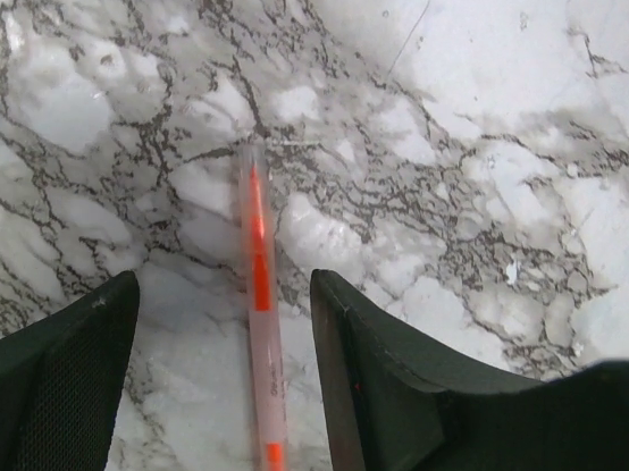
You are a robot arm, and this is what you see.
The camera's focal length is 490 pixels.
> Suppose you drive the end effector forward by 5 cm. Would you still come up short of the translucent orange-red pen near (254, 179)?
no
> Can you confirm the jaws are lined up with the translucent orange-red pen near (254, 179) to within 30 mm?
yes
